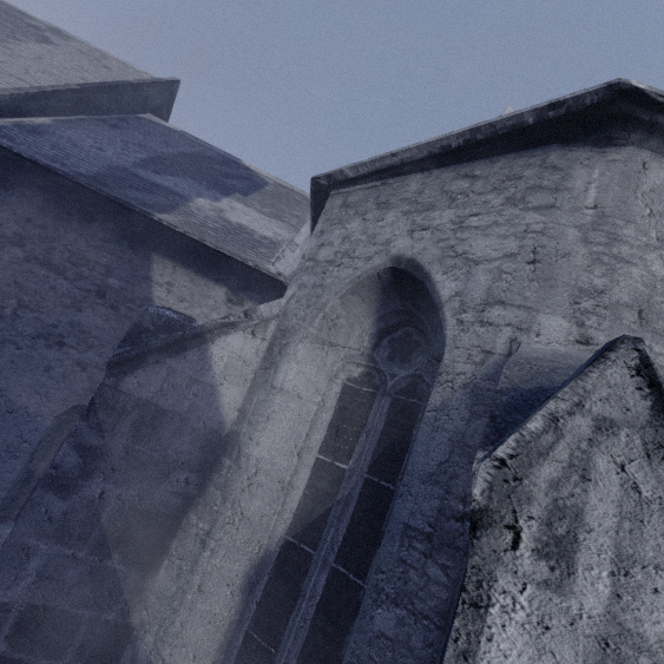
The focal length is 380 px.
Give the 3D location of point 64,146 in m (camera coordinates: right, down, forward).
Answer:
(-5.23, -3.62, 7.20)

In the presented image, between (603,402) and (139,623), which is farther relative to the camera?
(139,623)

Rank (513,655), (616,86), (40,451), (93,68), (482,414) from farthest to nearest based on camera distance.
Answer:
1. (93,68)
2. (40,451)
3. (616,86)
4. (482,414)
5. (513,655)

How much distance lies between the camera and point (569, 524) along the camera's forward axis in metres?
0.94

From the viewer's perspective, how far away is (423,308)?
306 centimetres

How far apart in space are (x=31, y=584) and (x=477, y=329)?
3.61m

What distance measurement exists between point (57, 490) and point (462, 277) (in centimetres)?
339

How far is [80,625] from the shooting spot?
276cm

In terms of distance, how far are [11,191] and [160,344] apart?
576cm

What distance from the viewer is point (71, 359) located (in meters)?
5.95

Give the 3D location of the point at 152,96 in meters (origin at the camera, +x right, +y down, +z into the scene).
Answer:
(-5.39, -7.08, 11.14)

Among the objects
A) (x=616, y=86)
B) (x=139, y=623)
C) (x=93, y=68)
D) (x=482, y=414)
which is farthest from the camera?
(x=93, y=68)

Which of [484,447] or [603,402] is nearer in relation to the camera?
[603,402]

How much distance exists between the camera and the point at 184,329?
11.4ft

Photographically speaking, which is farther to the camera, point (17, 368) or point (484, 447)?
point (17, 368)

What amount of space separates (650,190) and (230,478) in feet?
12.0

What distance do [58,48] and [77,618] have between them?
13.6m

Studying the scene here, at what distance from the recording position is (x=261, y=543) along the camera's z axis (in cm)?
293

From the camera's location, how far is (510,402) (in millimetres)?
1404

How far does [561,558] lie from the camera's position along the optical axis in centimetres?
92

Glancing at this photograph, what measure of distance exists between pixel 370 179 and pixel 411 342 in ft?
5.88

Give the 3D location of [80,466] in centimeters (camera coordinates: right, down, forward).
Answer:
(-195, 104, 288)

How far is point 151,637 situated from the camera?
2745 mm
